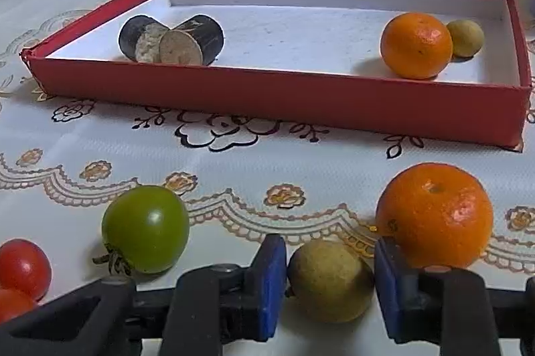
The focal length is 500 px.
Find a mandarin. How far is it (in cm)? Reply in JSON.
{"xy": [435, 215], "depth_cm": 16.9}
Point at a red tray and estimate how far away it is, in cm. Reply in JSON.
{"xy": [276, 100], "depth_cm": 26.6}
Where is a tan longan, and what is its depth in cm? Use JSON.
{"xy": [330, 280], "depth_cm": 15.6}
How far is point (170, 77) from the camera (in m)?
0.277
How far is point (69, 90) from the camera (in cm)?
31.0
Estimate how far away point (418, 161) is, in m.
0.243
